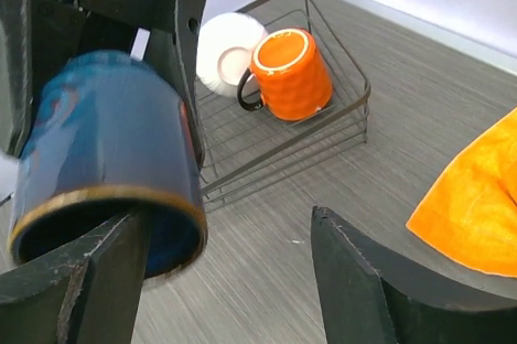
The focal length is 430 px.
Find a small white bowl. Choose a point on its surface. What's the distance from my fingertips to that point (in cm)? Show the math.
Where the fingertips would meet: at (227, 216), depth ~ 14.9 cm
Small white bowl: at (229, 38), depth ~ 56.3 cm
Forward = object depth - fingertip depth = 56.3 - 14.9 = 41.4 cm
Right of the fingertips ~ -0.5 cm
Down from the fingertips ~ -18.3 cm
Distance = sqrt(forward**2 + right**2 + down**2) = sqrt(41.4**2 + (-0.5)**2 + (-18.3)**2) = 45.3 cm
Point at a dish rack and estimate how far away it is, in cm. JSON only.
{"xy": [254, 149], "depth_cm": 60.0}
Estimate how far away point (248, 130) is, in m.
0.624
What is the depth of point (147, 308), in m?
0.524
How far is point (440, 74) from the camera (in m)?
0.552
